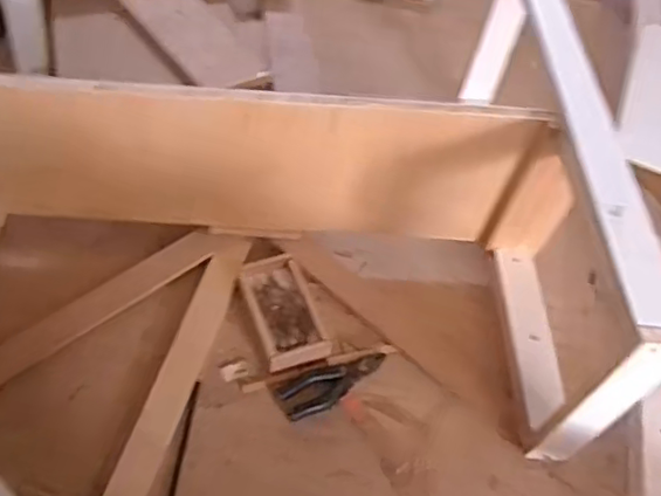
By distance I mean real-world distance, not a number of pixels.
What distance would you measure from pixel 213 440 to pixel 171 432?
4.9 centimetres

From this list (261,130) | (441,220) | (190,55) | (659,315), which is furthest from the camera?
(190,55)

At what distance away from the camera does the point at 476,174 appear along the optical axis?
2.899ft

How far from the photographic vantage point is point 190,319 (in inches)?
34.97

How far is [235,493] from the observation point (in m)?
0.786

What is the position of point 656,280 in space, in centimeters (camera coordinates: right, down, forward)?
(29.3, 2.8, 67.7)

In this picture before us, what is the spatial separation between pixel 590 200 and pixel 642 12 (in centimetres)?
78.9

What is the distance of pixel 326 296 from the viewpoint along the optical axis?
37.21 inches

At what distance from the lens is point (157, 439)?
2.613 feet

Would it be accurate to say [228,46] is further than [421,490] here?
Yes

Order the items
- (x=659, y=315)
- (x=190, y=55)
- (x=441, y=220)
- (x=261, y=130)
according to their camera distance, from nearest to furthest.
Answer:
(x=659, y=315)
(x=261, y=130)
(x=441, y=220)
(x=190, y=55)

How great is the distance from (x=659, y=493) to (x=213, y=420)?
1.623 ft

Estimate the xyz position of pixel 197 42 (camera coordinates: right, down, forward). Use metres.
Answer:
(-0.214, -0.330, 1.100)

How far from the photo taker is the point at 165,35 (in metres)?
1.088

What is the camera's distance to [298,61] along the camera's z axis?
1.169 m

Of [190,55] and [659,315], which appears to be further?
[190,55]

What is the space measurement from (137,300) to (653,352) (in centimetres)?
57.6

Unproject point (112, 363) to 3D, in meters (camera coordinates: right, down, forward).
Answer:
(-0.269, 0.143, 0.856)

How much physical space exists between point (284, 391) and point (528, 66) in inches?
23.53

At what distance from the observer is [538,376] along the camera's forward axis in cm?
83.9

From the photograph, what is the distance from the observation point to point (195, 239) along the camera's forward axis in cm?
94.4

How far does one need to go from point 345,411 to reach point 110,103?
458 mm

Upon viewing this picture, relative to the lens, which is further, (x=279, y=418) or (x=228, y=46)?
(x=228, y=46)
